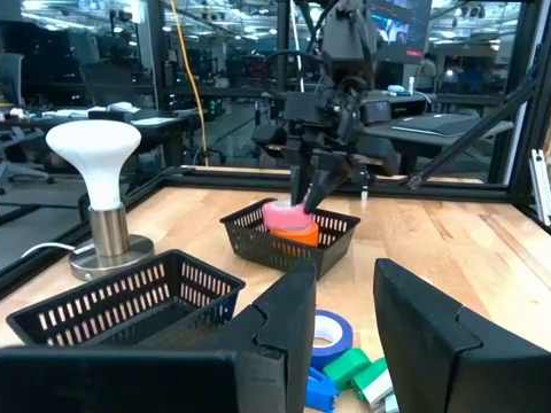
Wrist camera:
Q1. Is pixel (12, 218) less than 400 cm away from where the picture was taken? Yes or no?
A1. yes

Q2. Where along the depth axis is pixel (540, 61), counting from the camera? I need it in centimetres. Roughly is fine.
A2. 61

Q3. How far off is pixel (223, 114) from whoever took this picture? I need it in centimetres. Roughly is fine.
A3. 359

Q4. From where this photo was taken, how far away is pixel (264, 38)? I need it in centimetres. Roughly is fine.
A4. 332

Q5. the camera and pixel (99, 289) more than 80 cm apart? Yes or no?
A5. no

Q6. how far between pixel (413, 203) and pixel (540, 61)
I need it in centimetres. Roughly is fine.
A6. 33

